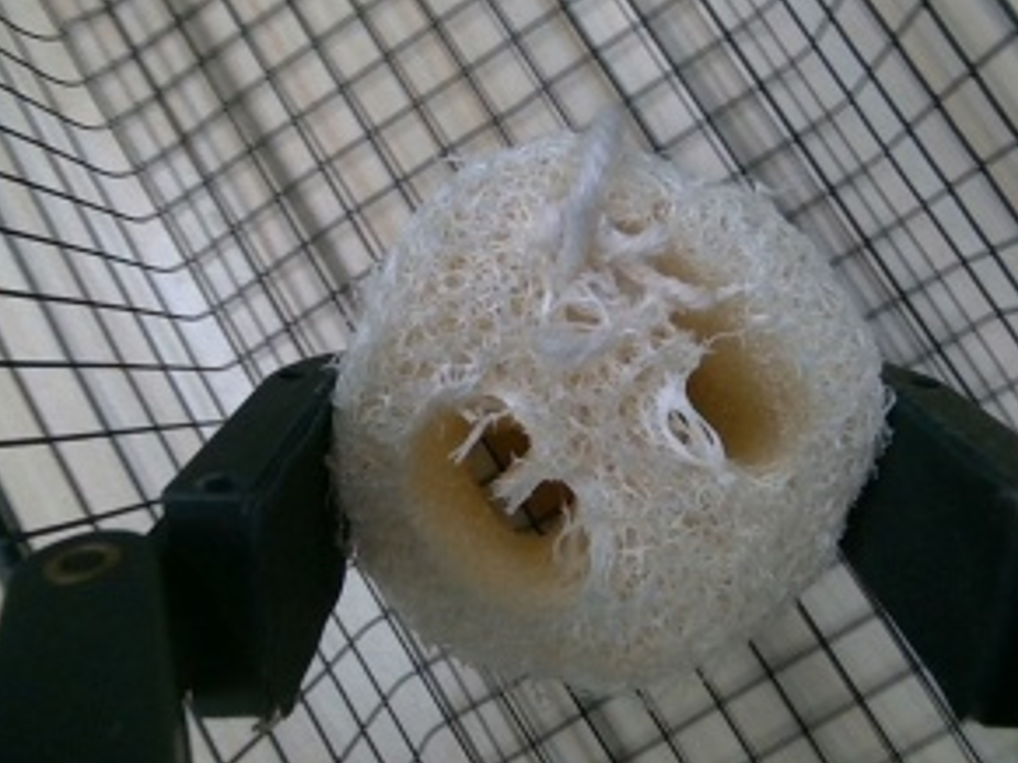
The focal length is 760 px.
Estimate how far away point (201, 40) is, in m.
0.179
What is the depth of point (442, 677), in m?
0.166
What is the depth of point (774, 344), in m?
0.072
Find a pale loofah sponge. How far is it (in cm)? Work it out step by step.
Location: (610, 400)
Edge pixels: (476, 660), (718, 186)
Apparent size = √((718 - 476)² + (660 - 186)²) = 532 px
Physical size ≈ 5.2 cm
Depth = focal length · physical size / apparent size = 760 · 5.2 / 532 = 7.4 cm
